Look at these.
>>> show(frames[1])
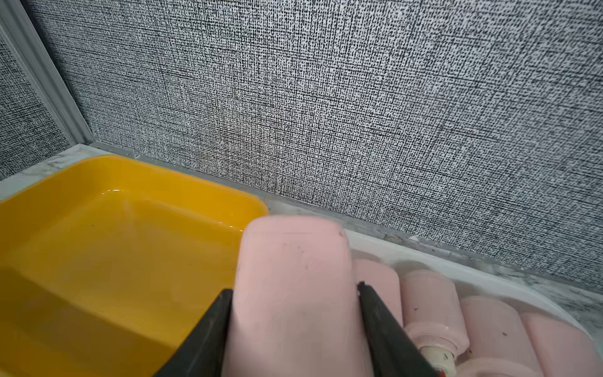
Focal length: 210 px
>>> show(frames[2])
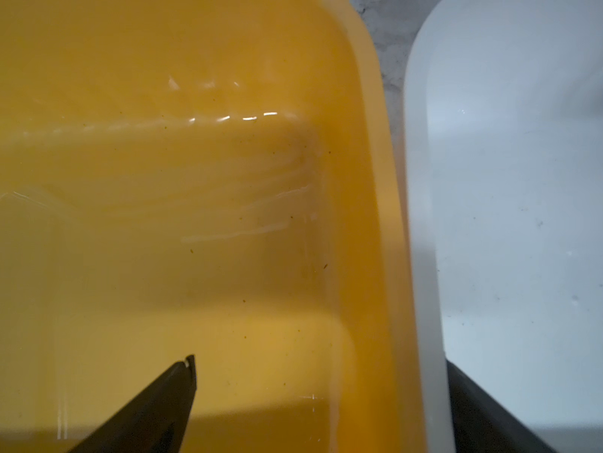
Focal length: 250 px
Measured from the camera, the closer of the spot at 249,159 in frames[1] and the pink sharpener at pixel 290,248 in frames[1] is the pink sharpener at pixel 290,248 in frames[1].
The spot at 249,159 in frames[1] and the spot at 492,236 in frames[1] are 475 millimeters apart.
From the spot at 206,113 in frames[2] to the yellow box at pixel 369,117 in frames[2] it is 107 millimeters.
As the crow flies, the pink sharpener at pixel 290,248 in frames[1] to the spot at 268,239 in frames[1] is 10 millimeters.
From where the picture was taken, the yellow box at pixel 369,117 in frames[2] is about 85 millimeters away.
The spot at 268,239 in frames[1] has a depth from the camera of 88 millimeters.
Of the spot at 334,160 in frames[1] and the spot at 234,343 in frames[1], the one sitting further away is the spot at 334,160 in frames[1].
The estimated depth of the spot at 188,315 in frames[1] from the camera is 271 millimeters.
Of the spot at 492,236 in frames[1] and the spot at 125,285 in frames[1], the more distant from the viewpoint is the spot at 492,236 in frames[1].
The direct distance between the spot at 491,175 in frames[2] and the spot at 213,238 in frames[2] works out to 160 millimeters.
